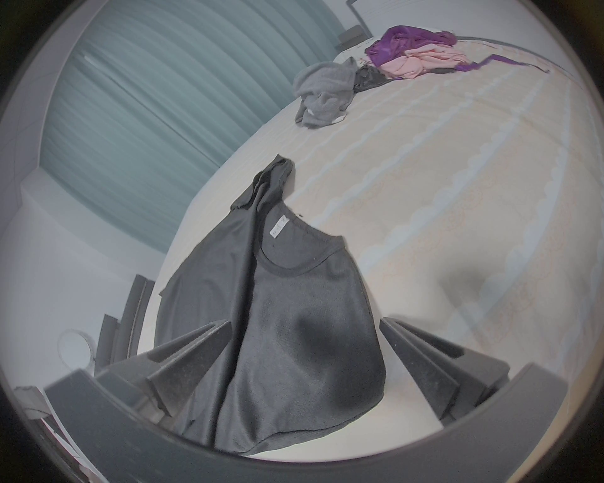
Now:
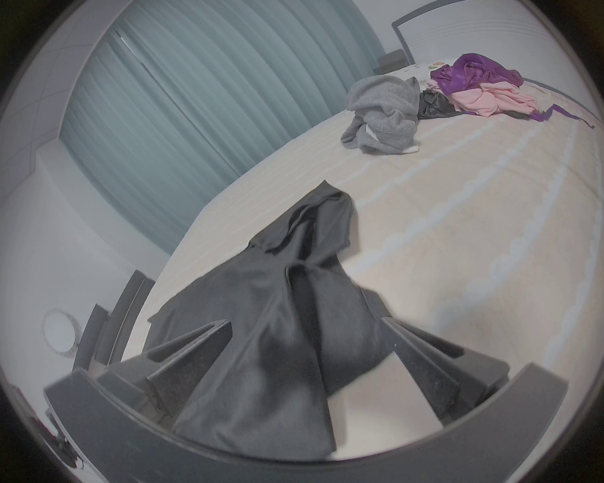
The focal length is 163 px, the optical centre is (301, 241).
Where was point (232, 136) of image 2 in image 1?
[208, 130]
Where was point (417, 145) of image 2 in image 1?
[344, 115]
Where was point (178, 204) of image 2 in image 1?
[167, 203]
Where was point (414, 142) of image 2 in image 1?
[342, 114]
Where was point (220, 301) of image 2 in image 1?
[214, 249]
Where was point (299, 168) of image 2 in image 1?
[265, 149]
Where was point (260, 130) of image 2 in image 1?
[234, 120]
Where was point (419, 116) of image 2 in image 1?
[355, 90]
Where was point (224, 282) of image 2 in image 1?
[216, 237]
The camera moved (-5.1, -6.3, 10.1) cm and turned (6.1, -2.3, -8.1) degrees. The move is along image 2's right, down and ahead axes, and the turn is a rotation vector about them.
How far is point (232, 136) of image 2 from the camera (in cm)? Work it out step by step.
Same point in image 1: (208, 130)
Lens distortion: too large to triangulate
Depth ≈ 115.9 cm
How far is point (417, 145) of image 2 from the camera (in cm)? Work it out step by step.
Same point in image 1: (344, 115)
Lens distortion: too large to triangulate
Depth ≈ 20.3 cm
